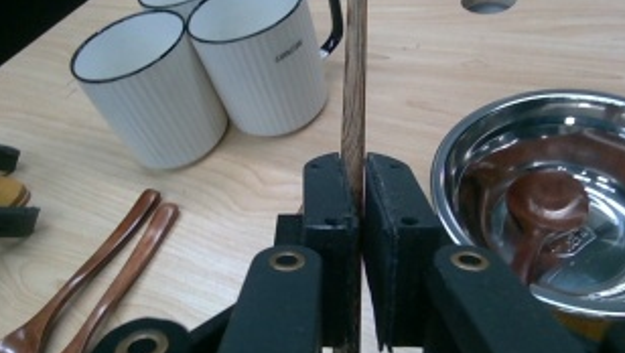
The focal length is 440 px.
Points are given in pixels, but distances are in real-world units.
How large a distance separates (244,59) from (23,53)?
0.437m

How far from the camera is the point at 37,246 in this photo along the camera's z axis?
13.22 inches

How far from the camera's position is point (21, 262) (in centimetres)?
32.9

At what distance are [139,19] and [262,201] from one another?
17.3 centimetres

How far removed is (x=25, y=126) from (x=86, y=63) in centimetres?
18.8

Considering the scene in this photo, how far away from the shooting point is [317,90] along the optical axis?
13.35 inches

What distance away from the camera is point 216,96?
0.342 m

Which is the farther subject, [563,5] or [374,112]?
[563,5]

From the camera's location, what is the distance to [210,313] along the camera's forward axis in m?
0.267

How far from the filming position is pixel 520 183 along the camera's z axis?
250mm

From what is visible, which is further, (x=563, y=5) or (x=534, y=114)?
(x=563, y=5)

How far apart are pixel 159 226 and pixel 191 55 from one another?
0.403 feet

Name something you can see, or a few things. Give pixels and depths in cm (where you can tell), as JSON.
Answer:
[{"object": "thin chopstick", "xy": [356, 49]}, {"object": "metal bowl", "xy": [585, 201], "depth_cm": 23.7}]

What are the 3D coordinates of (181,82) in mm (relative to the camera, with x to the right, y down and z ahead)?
(-91, -66, 306)

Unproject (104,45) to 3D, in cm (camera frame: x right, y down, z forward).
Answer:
(-16.0, -10.1, 33.5)

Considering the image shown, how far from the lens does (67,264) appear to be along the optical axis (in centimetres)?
31.8

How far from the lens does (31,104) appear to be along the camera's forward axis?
0.477m
